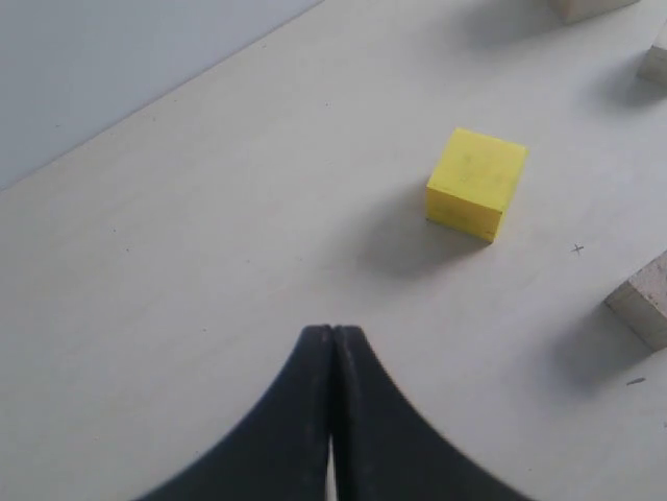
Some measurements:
Imagine showing someone this image flipped left-to-right; which object would they see farther left, the yellow cube near 471,187 or the small wood cube near 638,302? Format: JSON Answer: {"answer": "the small wood cube"}
If a flashlight at the small wood cube near 638,302 were aimed straight at the yellow cube near 471,187, which way across the photo would its beam point, right or left? Format: JSON Answer: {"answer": "left"}
If you rotated this photo by 180 degrees, would the small wood cube near 638,302 be the lower of the two, compared with the yellow cube near 471,187? Format: JSON Answer: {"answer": "no"}
